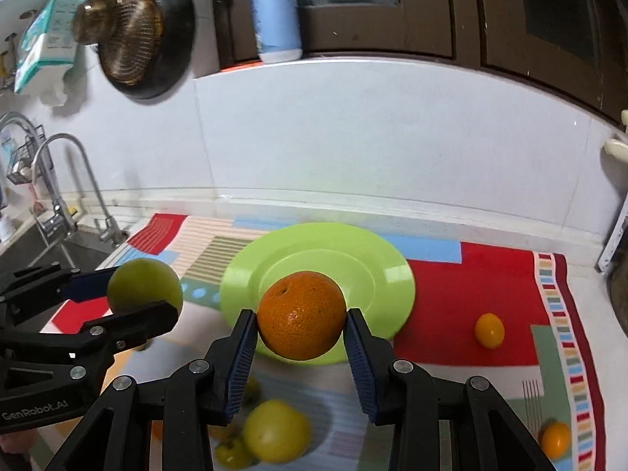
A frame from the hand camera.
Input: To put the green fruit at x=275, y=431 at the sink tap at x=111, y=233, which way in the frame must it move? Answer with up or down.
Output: up
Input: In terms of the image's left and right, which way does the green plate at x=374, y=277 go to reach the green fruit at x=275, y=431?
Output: left
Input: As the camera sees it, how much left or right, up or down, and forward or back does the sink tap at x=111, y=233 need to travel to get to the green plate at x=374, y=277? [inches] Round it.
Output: 18 inches to the right, 2 inches down, 5 inches back
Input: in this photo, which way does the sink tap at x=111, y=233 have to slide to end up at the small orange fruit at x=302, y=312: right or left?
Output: right
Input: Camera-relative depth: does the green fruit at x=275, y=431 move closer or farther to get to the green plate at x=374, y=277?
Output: farther
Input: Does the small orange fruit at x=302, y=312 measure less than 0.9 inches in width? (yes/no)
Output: no
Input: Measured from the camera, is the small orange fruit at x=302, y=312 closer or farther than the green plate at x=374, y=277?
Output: closer
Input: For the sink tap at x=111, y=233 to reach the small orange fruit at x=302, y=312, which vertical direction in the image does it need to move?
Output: down
